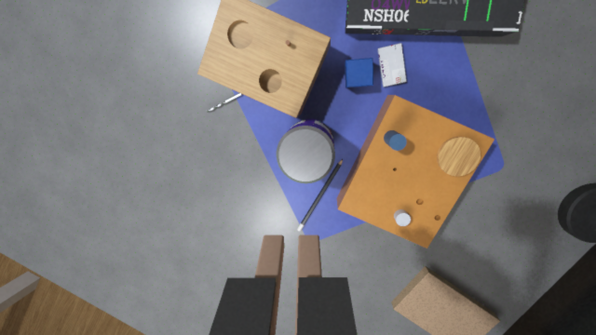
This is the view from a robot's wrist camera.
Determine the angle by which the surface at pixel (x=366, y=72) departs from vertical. around 90°
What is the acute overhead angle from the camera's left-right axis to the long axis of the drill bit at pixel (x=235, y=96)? around 25°
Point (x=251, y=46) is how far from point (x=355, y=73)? around 14.3cm
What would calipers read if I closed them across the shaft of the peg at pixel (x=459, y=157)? around 5.4cm
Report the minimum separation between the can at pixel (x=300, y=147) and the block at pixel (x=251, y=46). around 0.8cm
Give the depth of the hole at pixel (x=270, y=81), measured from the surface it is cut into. around 1.9cm
